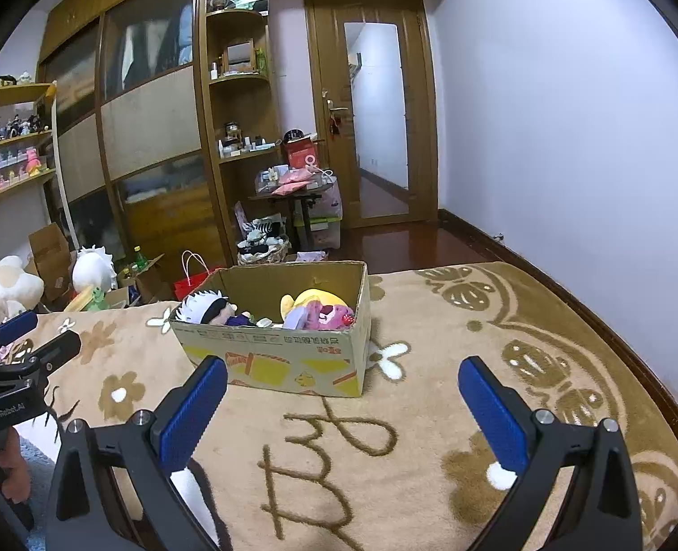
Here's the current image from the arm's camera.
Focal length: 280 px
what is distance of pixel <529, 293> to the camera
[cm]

45.3cm

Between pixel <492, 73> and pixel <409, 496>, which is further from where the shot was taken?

pixel <492, 73>

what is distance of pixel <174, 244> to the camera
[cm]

145.0cm

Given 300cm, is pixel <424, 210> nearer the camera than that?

yes

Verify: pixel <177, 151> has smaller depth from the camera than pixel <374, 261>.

yes

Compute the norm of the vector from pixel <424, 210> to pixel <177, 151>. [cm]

184.6cm

